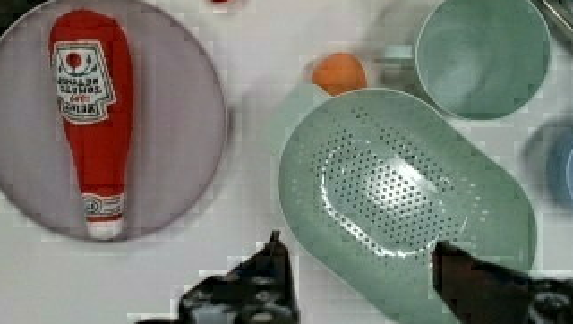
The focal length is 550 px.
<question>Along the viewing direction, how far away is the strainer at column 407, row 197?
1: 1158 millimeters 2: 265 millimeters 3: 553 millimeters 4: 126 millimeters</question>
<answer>3</answer>
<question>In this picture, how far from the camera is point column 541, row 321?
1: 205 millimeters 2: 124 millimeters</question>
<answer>2</answer>
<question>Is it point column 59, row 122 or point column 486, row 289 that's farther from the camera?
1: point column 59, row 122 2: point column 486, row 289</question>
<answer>1</answer>
